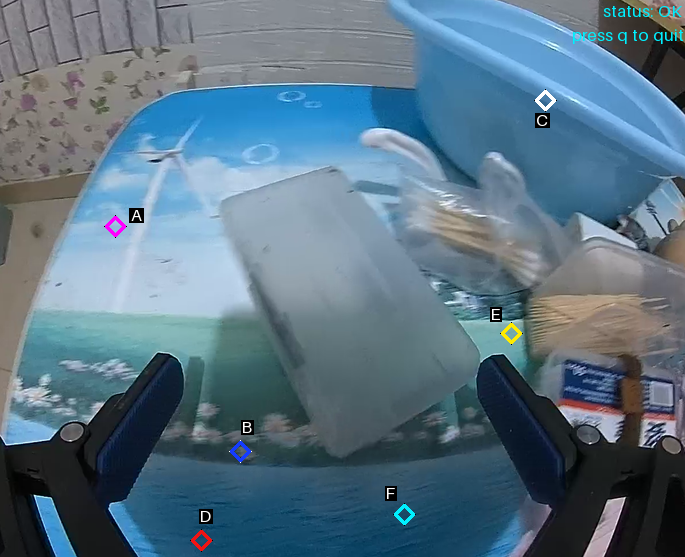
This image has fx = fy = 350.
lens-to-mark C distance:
10.7 centimeters
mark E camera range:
15.2 centimeters
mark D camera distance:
9.4 centimeters
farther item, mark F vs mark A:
Mark A
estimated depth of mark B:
11.6 centimeters
